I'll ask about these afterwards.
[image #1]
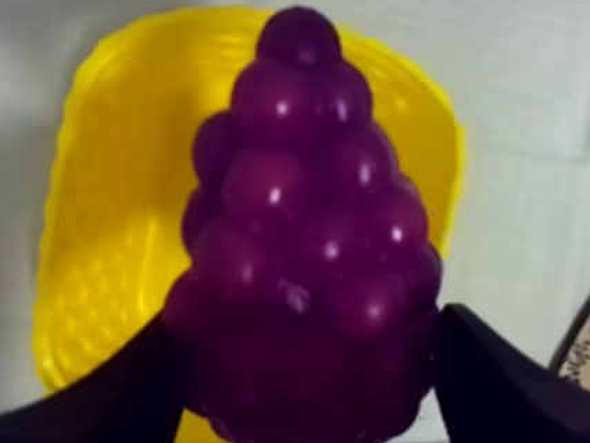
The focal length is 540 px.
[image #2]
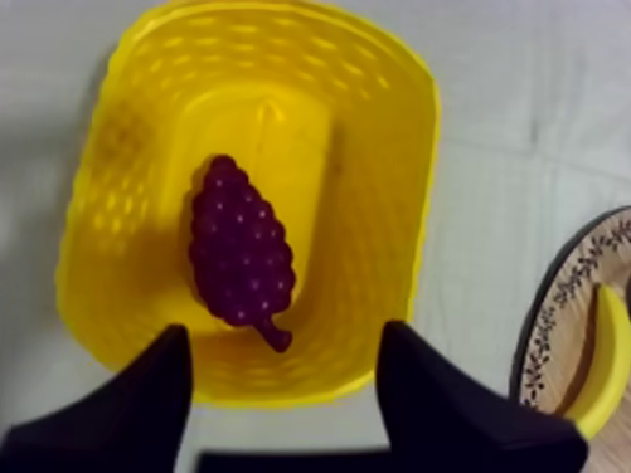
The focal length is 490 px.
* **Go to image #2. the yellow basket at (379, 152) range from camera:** 32.6 cm.
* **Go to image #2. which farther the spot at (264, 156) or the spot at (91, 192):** The spot at (264, 156).
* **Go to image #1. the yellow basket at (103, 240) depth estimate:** 30.2 cm.
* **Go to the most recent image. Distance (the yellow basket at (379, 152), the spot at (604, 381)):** 27.9 cm.
